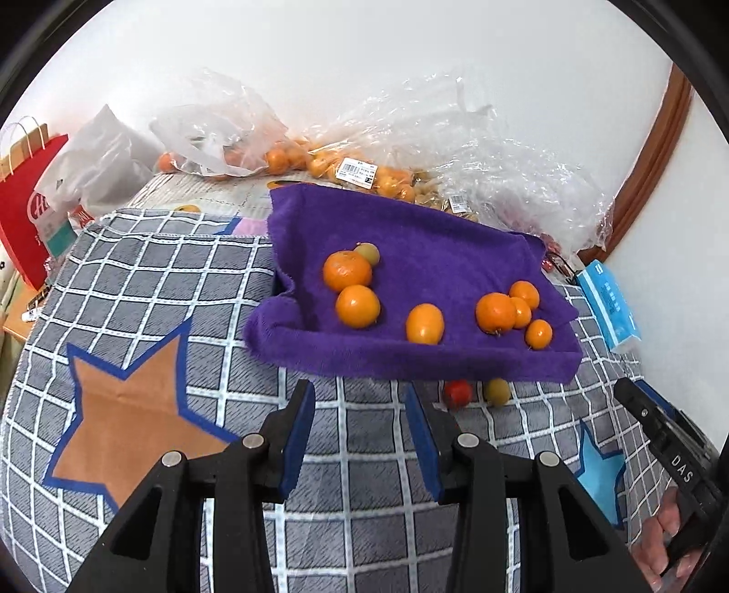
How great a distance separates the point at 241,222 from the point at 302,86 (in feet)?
0.891

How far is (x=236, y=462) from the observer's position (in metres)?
0.065

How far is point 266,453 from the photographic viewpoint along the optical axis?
72 mm

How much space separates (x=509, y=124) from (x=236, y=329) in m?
0.542

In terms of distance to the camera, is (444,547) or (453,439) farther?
(444,547)

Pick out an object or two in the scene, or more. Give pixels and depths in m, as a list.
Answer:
- purple towel (438, 256): 0.324 m

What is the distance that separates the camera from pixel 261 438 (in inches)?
2.98

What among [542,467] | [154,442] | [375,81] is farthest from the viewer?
[375,81]

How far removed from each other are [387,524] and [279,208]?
29.0cm

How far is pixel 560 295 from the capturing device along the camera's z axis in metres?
0.295

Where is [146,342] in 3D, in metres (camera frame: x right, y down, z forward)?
(-0.166, 0.020, 0.171)

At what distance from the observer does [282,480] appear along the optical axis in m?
0.065

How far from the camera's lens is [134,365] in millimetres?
156

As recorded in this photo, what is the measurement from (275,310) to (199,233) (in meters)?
0.167

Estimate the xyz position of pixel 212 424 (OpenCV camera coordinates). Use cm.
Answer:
(-9.6, 7.0, 15.5)

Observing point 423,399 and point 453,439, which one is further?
point 423,399

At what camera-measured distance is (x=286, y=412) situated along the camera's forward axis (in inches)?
3.61

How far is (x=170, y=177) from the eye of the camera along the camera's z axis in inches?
12.30
